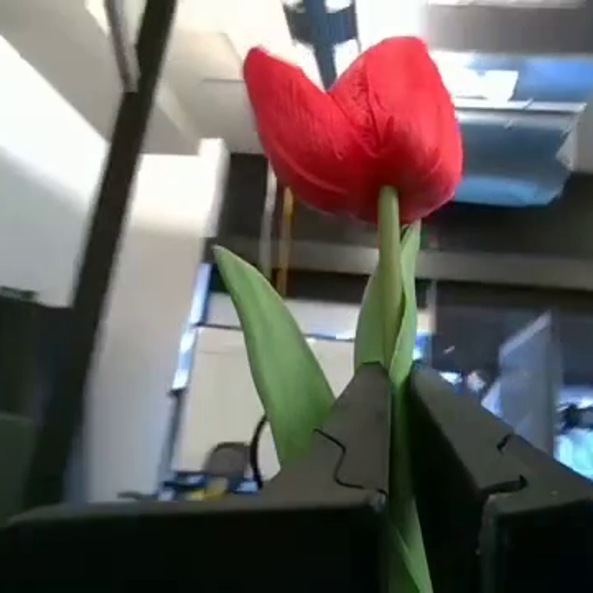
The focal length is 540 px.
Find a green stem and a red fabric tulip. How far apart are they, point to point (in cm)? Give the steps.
Green stem: at (391, 290), depth ~ 11.2 cm
Red fabric tulip: at (358, 139), depth ~ 11.8 cm
Gap across the image ~ 3.4 cm
Depth gap = 11.8 - 11.2 = 0.6 cm
Distance = sqrt(gap across the image**2 + depth gap**2) = sqrt(3.4**2 + 0.6**2) = 3.5 cm
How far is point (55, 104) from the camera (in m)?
3.272
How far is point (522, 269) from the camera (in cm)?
351.5
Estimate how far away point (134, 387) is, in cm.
330.7
